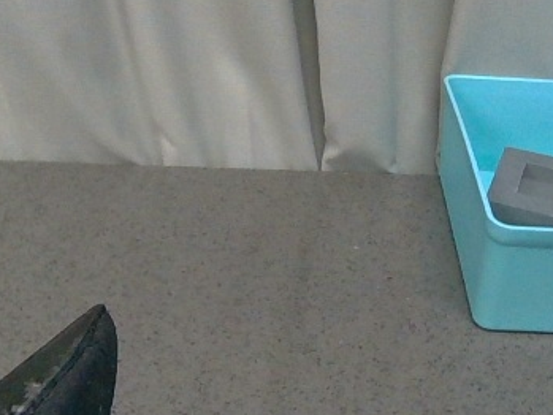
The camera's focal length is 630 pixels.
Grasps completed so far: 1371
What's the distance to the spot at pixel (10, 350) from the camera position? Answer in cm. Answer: 45.3 cm
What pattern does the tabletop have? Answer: It is covered in small dark speckles.
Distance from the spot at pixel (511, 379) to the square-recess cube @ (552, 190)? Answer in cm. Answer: 15.2 cm
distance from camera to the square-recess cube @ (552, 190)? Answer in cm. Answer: 47.9 cm
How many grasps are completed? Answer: 1371 grasps have been completed so far.
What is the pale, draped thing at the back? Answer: Curtain
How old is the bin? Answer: Can't tell from the photo.
